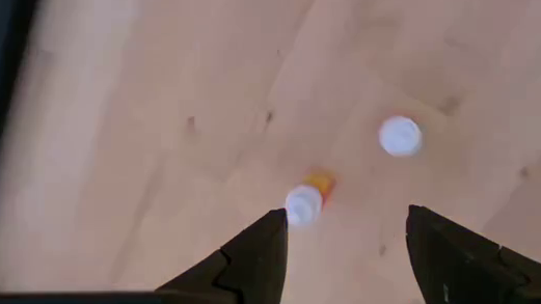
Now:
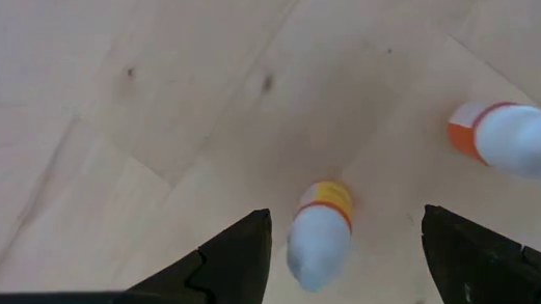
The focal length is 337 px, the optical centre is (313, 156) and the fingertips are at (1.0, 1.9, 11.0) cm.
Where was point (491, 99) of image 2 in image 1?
[405, 111]
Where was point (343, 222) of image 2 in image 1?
[320, 199]
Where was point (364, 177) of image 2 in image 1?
[336, 165]
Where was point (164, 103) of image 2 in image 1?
[212, 136]
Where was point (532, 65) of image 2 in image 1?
[426, 86]
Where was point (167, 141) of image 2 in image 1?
[216, 159]
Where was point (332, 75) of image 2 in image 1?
[308, 106]
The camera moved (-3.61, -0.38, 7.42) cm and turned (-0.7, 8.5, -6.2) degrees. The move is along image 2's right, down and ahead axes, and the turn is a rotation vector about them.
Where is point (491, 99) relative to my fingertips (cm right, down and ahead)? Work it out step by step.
In image 1: (405, 111)
Lens distortion: small
With the camera's turn undone = (405, 111) rotated by (0.7, -8.5, 6.2) degrees = (358, 115)
Disparity in x = 358 − 491 = -133 px
Pixels from centre = 358 − 313 = 45 px
Depth = (focal length × move right − pixels from centre × move ahead) / disparity = (337 × (-3.61) − 45 × 7.42) / (-133) = (-1216.57 − 333.9) / (-133) = -1550.47 / (-133) = 11.7 cm
Right of the camera = (x − centre x) × depth / focal length = (491 − 313) × 11.7 / 337 = 6.2 cm
Down from the camera = (y − centre y) × depth / focal length = (99 − 156) × 11.7 / 337 = -2.0 cm
From the fingertips = (right, down, depth) − fingertips = (6.2, -2.0, 11.7) − (1.0, 1.9, 11.0) = (5.2, -3.9, 0.7) cm
Between the fingers? no
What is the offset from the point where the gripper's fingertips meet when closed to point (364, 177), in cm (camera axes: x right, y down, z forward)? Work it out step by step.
In image 1: (336, 165)
Lens distortion: small
With the camera's turn undone = (336, 165) rotated by (0.7, -8.5, 6.2) degrees = (285, 161)
Disparity in x = 285 − 364 = -79 px
Pixels from centre = 285 − 313 = -28 px
Depth = (focal length × move right − pixels from centre × move ahead) / disparity = (337 × (-3.61) − (-28) × 7.42) / (-79) = (-1216.57 − (-207.76)) / (-79) = -1008.81 / (-79) = 12.8 cm
Right of the camera = (x − centre x) × depth / focal length = (364 − 313) × 12.8 / 337 = 1.9 cm
Down from the camera = (y − centre y) × depth / focal length = (177 − 156) × 12.8 / 337 = 0.8 cm
From the fingertips = (right, down, depth) − fingertips = (1.9, 0.8, 12.8) − (1.0, 1.9, 11.0) = (0.9, -1.1, 1.8) cm
Between the fingers? no
